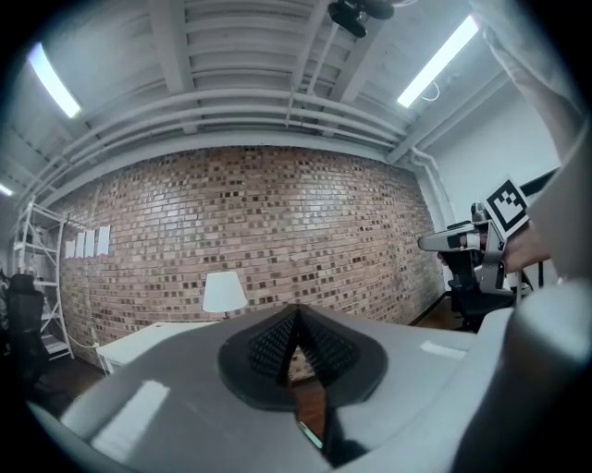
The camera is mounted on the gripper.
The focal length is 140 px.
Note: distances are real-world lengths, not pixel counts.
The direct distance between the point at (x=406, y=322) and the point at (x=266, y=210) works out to 2076 mm.
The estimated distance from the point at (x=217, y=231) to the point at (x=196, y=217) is 229 mm.
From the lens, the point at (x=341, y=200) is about 1402 mm away.
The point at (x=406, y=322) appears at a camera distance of 1288 mm.
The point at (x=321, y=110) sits 1292 mm from the camera.
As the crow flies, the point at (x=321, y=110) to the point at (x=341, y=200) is 1129 mm.
